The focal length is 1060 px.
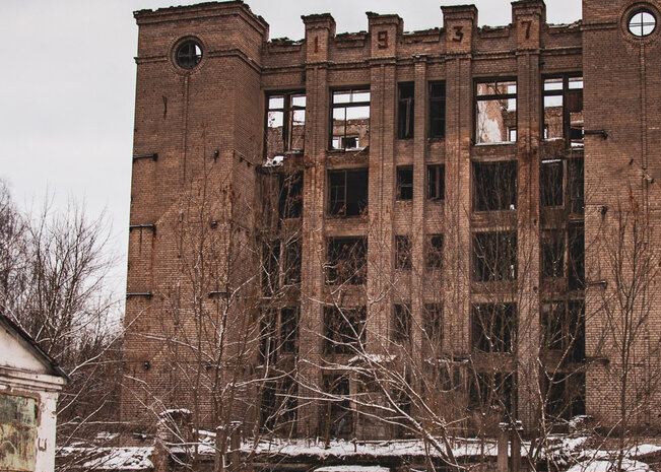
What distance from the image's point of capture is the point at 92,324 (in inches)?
1393

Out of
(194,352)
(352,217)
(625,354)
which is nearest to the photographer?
(625,354)

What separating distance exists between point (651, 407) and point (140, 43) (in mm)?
21503

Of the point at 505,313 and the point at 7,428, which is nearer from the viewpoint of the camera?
the point at 7,428

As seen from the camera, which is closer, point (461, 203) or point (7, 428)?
point (7, 428)

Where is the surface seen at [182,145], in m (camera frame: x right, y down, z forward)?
(-4.97, -3.04, 36.58)

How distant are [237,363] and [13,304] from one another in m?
18.6

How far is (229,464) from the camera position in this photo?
28345 millimetres

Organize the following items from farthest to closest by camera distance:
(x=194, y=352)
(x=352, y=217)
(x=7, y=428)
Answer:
(x=352, y=217) > (x=194, y=352) > (x=7, y=428)

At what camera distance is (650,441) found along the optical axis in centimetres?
2896

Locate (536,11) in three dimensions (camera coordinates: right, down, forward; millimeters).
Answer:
(6857, -7467, 35081)

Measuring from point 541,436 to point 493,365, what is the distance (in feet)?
7.45

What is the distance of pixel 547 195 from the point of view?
34185 mm

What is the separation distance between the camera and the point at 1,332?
19.4 m

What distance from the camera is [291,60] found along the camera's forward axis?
38186mm

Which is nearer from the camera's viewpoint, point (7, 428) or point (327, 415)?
point (7, 428)

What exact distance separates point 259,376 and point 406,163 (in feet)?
28.9

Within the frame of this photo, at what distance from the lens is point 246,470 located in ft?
96.2

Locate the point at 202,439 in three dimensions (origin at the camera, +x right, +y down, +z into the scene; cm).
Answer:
(-375, 598, 3133)

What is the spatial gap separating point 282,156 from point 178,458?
460 inches

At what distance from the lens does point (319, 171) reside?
36.4m

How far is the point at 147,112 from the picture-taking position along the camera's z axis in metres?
37.5

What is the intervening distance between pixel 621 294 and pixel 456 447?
6.98m
